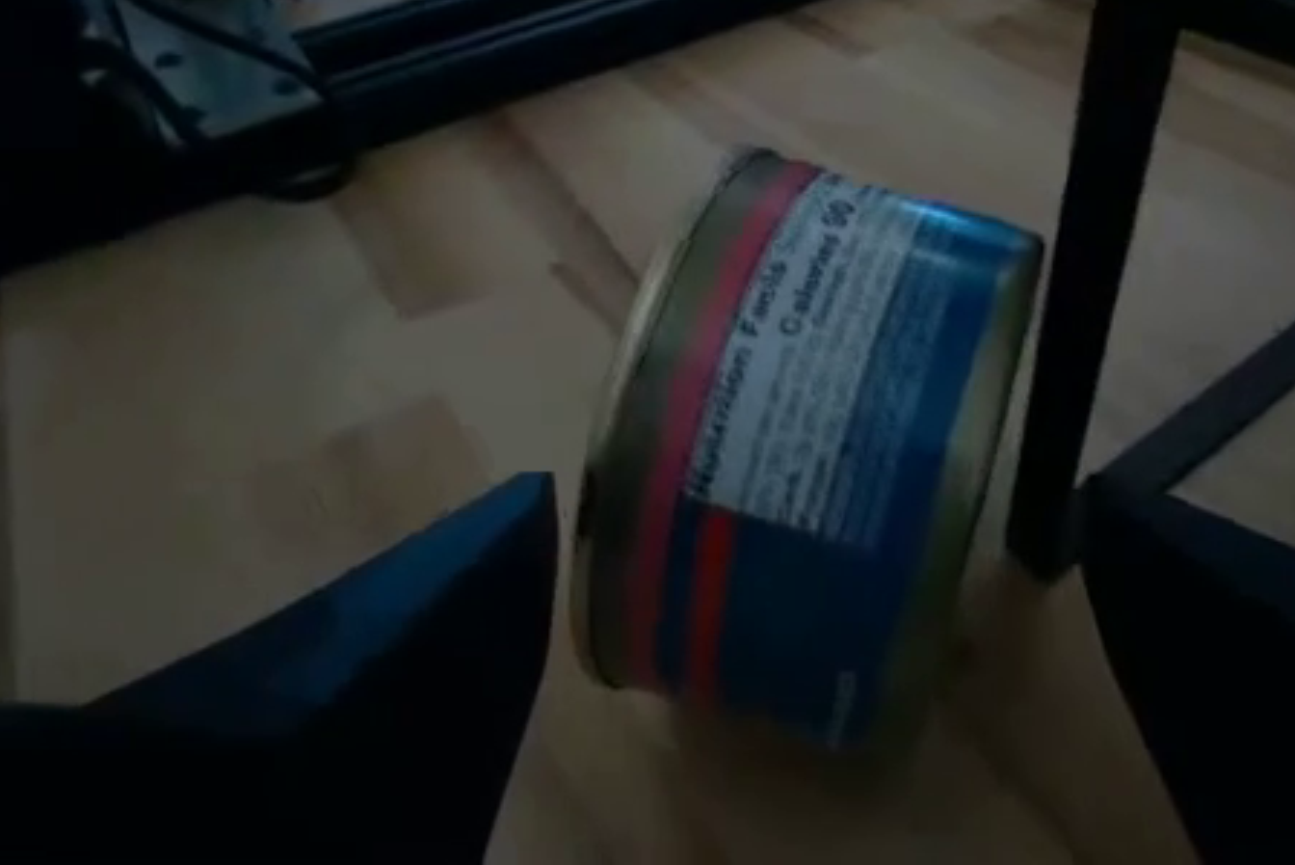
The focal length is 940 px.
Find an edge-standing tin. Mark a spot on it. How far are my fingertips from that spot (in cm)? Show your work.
Where the fingertips would meet: at (821, 509), depth ≈ 10.9 cm
Edge-standing tin: at (819, 354), depth ≈ 11.0 cm
Forward = object depth - fingertip depth = 11.0 - 10.9 = 0.1 cm
Right of the fingertips ≈ 0.0 cm
Down from the fingertips ≈ -1.8 cm
Straight-line distance = sqrt(forward^2 + right^2 + down^2) = sqrt(0.1^2 + 0.0^2 + (-1.8)^2) = 1.8 cm
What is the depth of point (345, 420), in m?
0.219
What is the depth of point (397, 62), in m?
0.326
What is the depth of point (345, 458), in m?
0.210
